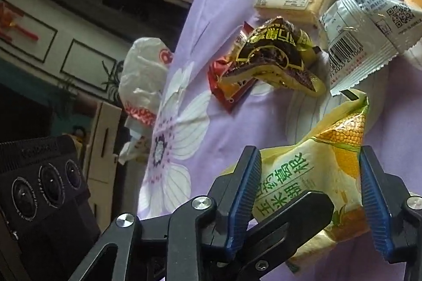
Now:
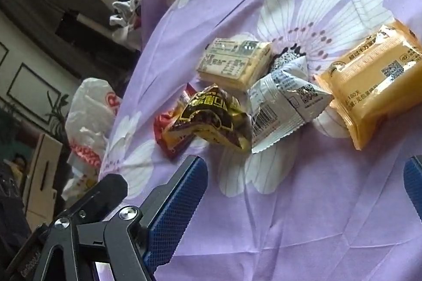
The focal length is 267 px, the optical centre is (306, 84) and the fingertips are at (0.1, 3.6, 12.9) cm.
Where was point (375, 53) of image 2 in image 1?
out of view
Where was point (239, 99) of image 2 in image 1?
[308, 33]
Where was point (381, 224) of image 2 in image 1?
out of view
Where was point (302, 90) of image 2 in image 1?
[394, 11]
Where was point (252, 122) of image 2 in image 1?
[330, 56]
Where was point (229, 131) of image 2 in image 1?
[298, 71]
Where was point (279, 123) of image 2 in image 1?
[366, 55]
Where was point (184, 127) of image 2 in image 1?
[242, 70]
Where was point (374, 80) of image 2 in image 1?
out of view
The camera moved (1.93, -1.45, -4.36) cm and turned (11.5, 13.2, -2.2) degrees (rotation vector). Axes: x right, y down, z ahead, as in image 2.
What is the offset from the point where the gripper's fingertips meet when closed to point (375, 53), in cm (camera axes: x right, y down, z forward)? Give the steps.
In image 1: out of view, so can't triangulate
Depth by eye ≈ 19.1 cm
Right of the camera ≈ 5.1 cm
Down from the camera ≈ -2.3 cm
From the fingertips = (right, down, depth) - fingertips = (5.1, -2.3, 19.1) - (0.1, 3.6, 12.9) = (5.0, -5.9, 6.2) cm
Between the fingers? no
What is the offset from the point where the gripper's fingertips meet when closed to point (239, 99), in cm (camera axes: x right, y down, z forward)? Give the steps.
In image 1: (308, 33)
Lens distortion: too large to triangulate
Depth by eye ≈ 27.8 cm
Right of the camera ≈ -7.2 cm
Down from the camera ≈ 1.6 cm
From the fingertips = (right, down, depth) - fingertips = (-7.2, 1.6, 27.8) - (0.1, 3.6, 12.9) = (-7.3, -2.0, 14.9) cm
Between the fingers? no
